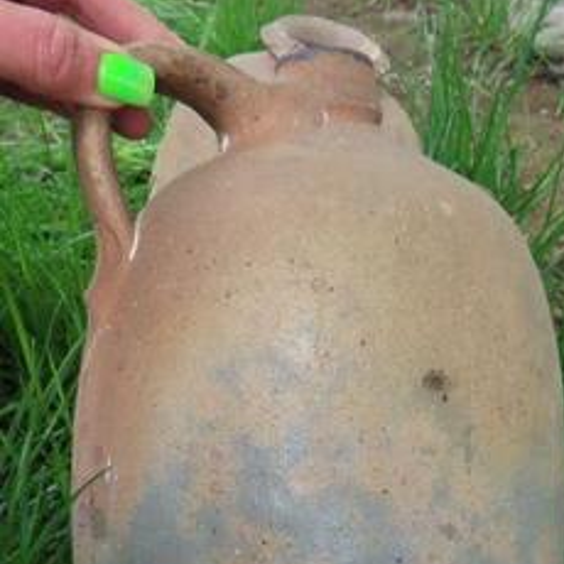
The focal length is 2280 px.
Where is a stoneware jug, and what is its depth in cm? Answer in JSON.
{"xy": [317, 467], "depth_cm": 65.1}
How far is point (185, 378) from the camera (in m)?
0.663
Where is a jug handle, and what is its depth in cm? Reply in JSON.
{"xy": [96, 153], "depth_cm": 69.5}
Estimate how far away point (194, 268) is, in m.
0.671
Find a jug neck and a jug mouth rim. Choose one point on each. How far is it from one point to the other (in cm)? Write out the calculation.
Jug neck: pixel (310, 84), depth ≈ 71.6 cm
Jug mouth rim: pixel (320, 40), depth ≈ 74.0 cm
Difference in the image plane ≈ 1.8 cm
Depth difference = 74.0 − 71.6 = 2.4 cm
Total distance = √(difference in the image plane² + depth difference²) = √(1.8² + 2.4²) = 3.0 cm
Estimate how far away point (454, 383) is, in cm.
66.2
